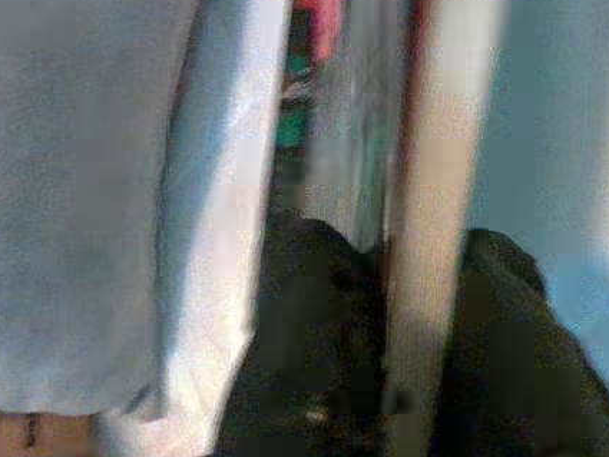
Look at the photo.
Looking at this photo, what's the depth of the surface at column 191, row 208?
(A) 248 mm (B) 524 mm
A
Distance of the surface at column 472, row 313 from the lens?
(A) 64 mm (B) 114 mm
A
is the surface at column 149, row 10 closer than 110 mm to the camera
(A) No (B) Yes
A
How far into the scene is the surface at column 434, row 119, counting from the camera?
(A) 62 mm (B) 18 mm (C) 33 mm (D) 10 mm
A
